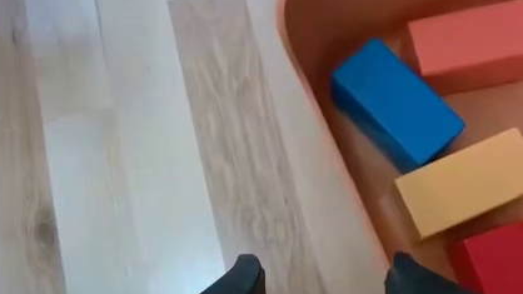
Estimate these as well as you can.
- Suppose the gripper picks items starting from the bottom of the frame and working up. Which of the red rectangular wooden block near (496, 258) or the blue block near (384, 96) does it pick first?
(1) the red rectangular wooden block (2) the blue block
- (1)
- Suppose the blue block near (384, 96) gets nudged to the left in the picture; would it end up more centred?
(1) no (2) yes
- (2)
- If this image were projected onto a thin screen and watched from behind the screen, would the blue block near (384, 96) appear to the right or left of the red rectangular wooden block near (496, 258)?
(1) left (2) right
- (2)
- Hooking the orange-red block near (481, 45) and towing it rightward across the picture would take it which way, away from the centre or toward the centre?
(1) toward the centre (2) away from the centre
- (2)
